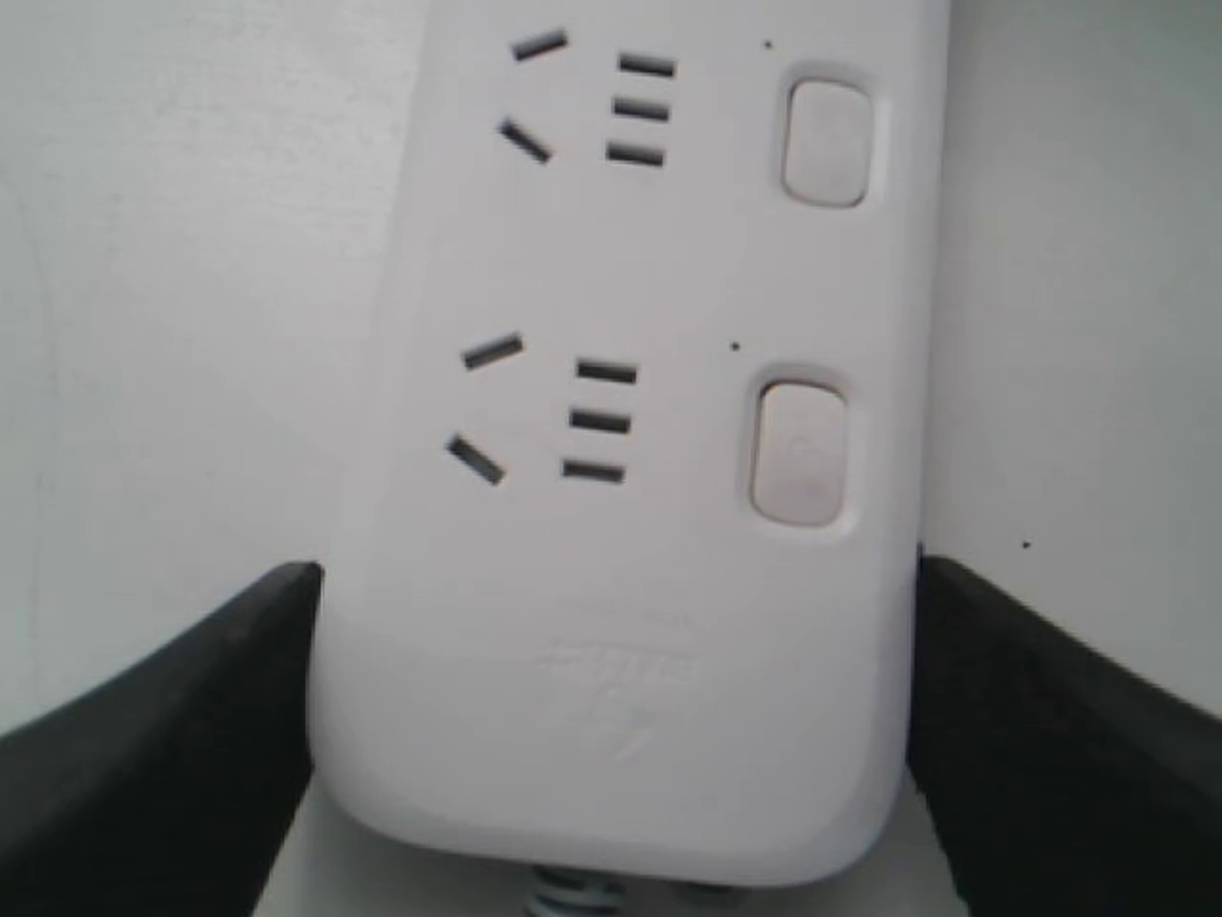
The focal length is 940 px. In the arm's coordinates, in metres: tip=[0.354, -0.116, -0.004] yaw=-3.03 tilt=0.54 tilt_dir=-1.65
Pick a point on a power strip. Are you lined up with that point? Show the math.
Power strip: pixel (613, 644)
Where the gripper would land: (620, 666)
Error right in the picture ≈ -0.004 m
Error up in the picture ≈ 0.003 m
Picture right, in the arm's axes = (cos(yaw), sin(yaw)) = (cos(-3.03), sin(-3.03)) = (-0.994, -0.111)
Picture up, in the arm's axes = (-sin(yaw), cos(yaw)) = (0.111, -0.994)
Move = error right × picture right + error up × picture up = -0.004 × (-0.994, -0.111) + 0.003 × (0.111, -0.994) = (0.004, -0.003) m
New position = tip + move = (0.354, -0.116) + (0.004, -0.003) = (0.358, -0.119) m
Length of the move = √(0.004² + (-0.003)²) = 0.005 m
Lined up (within 0.02 m)? 0.005 < 0.02, so yes
